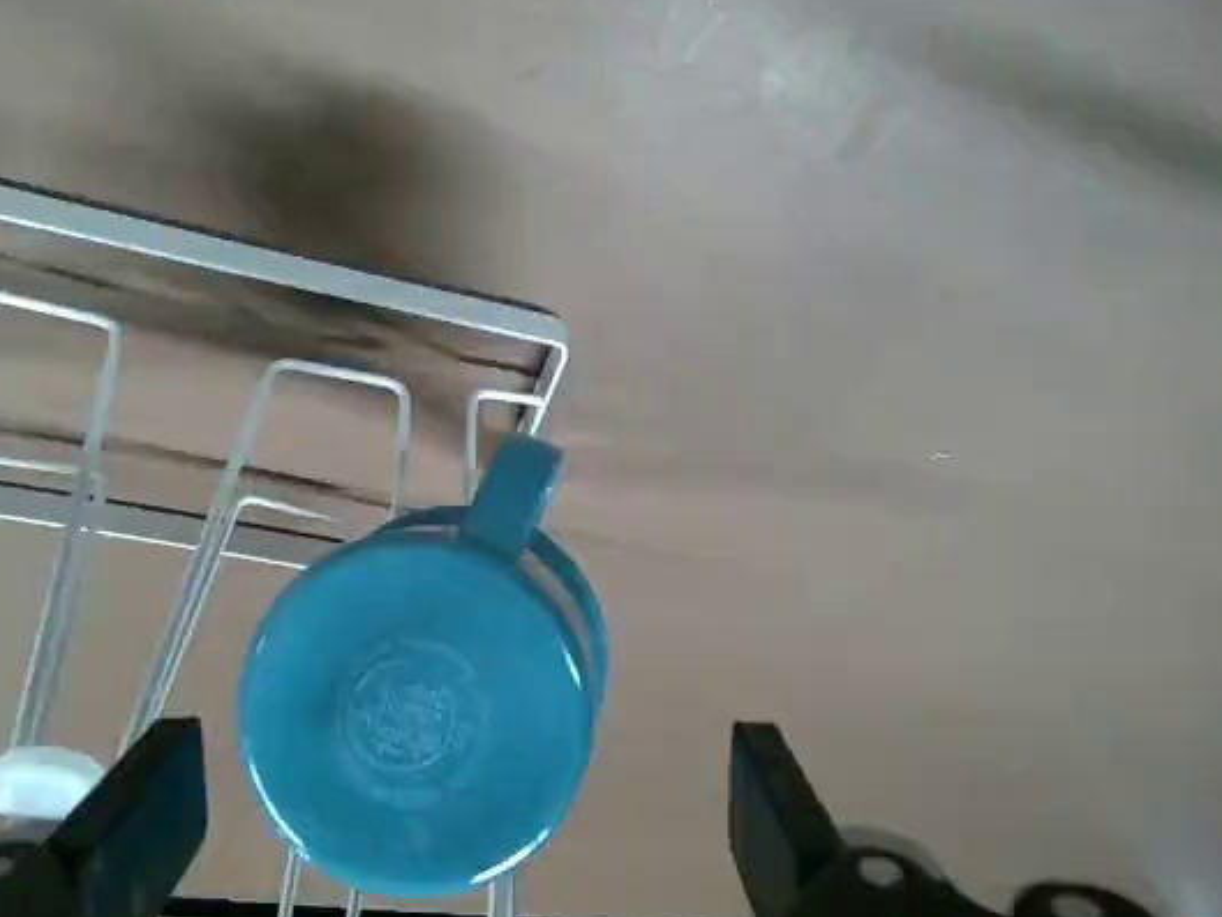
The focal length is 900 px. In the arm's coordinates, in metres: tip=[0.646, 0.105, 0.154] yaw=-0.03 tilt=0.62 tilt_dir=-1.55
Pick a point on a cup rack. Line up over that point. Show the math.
Cup rack: pixel (102, 229)
Spot straight below the gripper: (471, 720)
Gap right in the picture ≈ -0.106 m
Gap up in the picture ≈ 0.017 m
Picture right, in the arm's axes = (cos(yaw), sin(yaw)) = (cos(-0.03), sin(-0.03)) = (1.000, -0.030)
Picture up, in the arm's axes = (-sin(yaw), cos(yaw)) = (0.030, 1.000)
Move = gap right * picture right + gap up * picture up = -0.106 * (1.000, -0.030) + 0.017 * (0.030, 1.000) = (-0.105, 0.020) m
Goal = tip + move = (0.646, 0.105) + (-0.105, 0.020) = (0.541, 0.125) m
Length of the move = sqrt((-0.105)^2 + 0.020^2) = 0.107 m
Lined up before the move (within 0.02 m)? 0.107 >= 0.02, so no
